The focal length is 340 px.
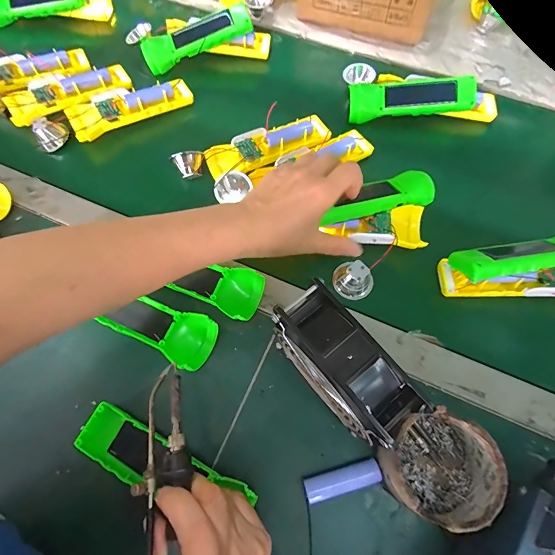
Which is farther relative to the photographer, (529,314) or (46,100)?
(46,100)

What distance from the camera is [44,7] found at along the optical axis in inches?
21.59

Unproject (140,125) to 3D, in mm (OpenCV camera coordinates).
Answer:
(-193, -214, 479)

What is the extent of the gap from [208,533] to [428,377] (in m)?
0.23

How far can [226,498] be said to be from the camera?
25.0 centimetres

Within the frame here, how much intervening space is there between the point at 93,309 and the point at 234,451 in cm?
17.8

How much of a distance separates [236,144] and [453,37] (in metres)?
0.40

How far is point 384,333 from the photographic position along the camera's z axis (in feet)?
1.15

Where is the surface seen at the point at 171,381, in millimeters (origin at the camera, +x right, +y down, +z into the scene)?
(-85, 84, 274)

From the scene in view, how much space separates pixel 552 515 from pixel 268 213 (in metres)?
0.30

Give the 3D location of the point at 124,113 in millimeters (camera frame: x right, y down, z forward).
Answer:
(-204, -219, 454)

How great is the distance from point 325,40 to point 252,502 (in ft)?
2.08

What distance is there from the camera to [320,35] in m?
0.55

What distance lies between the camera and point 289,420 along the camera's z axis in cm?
32.3

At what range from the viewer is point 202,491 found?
246 millimetres

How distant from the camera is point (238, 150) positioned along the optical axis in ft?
1.40

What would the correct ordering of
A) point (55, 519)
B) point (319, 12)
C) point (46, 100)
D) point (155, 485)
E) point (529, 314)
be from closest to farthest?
point (155, 485), point (55, 519), point (529, 314), point (46, 100), point (319, 12)

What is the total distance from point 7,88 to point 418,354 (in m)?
0.63

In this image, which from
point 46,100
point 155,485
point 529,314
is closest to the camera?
point 155,485

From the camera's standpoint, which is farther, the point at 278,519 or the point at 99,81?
the point at 99,81

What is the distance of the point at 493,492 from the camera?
254 millimetres

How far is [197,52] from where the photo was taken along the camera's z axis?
0.51 meters
